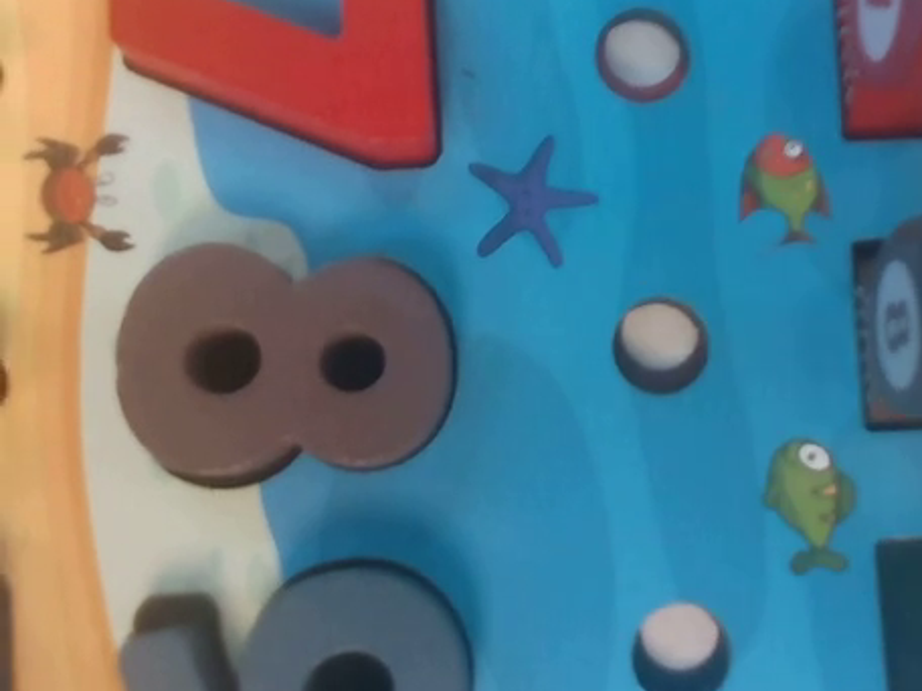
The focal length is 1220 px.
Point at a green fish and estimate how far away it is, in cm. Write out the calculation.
Position in the image: (811, 491)
Edges: (810, 441), (810, 568)
Span in pixels = 568 − 441 = 127 px
Physical span ≈ 1.6 cm
Distance from the camera = focal length × physical span ÷ span in pixels = 1220 × 1.6 ÷ 127 = 15.4 cm
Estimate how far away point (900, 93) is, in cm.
15.9
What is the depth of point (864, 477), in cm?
15.6
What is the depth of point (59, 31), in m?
0.154
